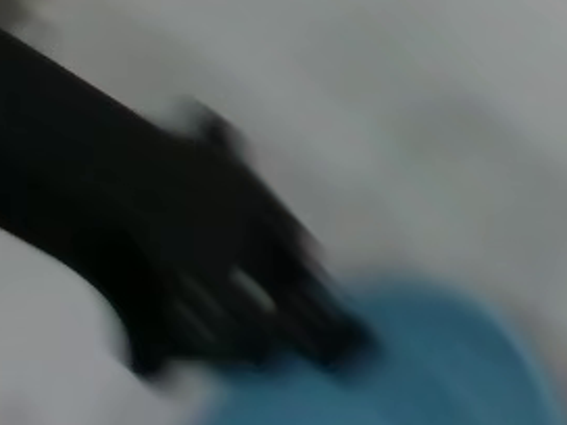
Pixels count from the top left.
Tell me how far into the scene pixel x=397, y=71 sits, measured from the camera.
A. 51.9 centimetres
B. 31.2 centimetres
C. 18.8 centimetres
A
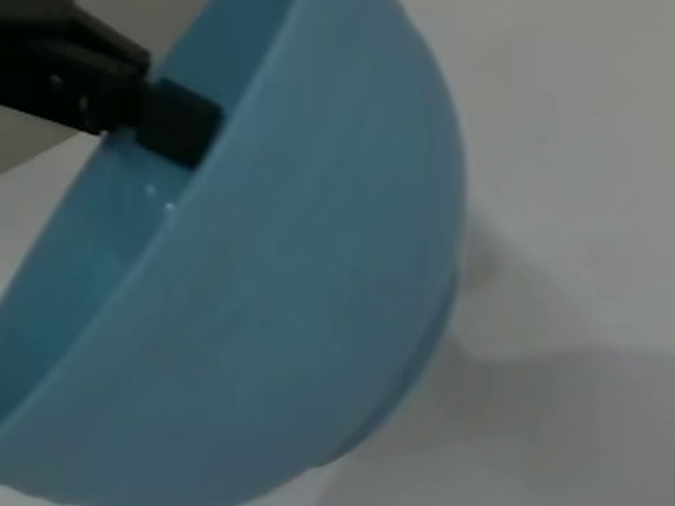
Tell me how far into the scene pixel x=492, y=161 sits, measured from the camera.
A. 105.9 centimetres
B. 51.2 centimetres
B
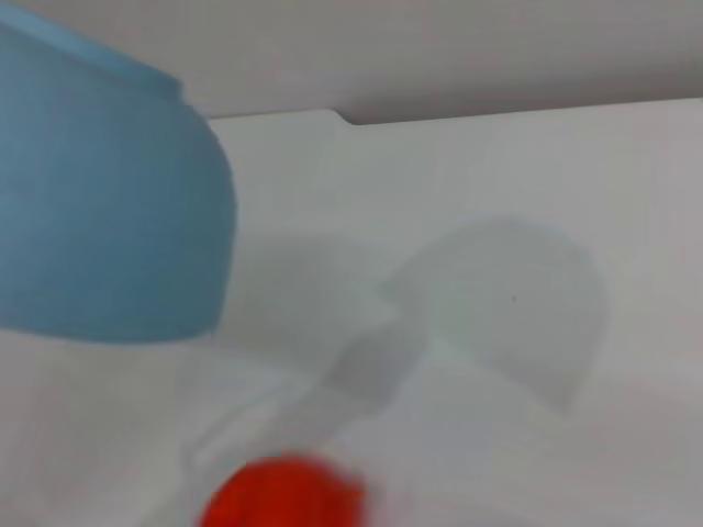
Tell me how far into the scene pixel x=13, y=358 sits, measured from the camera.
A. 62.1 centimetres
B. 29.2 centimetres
A
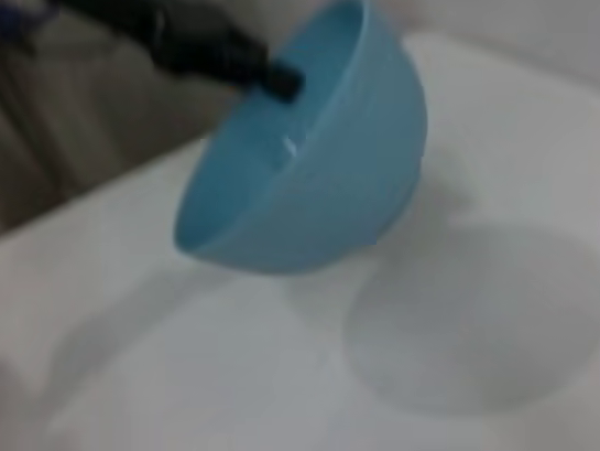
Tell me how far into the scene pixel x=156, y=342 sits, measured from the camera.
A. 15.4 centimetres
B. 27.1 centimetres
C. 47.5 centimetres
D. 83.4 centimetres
C
